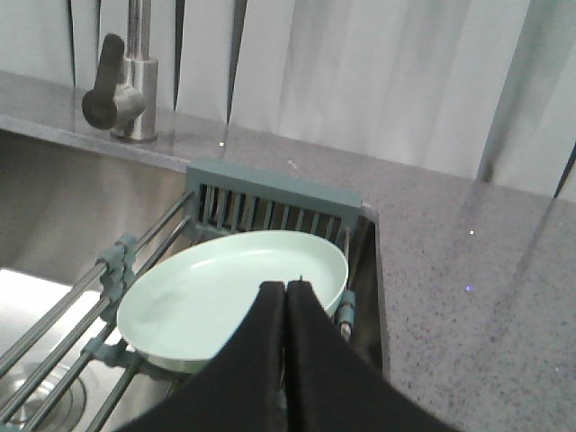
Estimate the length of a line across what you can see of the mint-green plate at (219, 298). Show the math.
True span ~ 17.9 cm
Opposite edges: (125, 338), (338, 249)
Apparent span = sqrt((338 - 125)**2 + (338 - 249)**2) = 231 px
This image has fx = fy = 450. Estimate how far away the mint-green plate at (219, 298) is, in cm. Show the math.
Depth = focal length * true span / apparent span = 450 * 17.9 / 231 = 34.9 cm
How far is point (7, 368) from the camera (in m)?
0.232
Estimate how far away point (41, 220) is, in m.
0.550
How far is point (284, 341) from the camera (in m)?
0.094
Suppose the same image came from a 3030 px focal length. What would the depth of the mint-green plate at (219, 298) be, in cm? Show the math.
Depth = focal length * true span / apparent span = 3030 * 17.9 / 231 = 234.8 cm
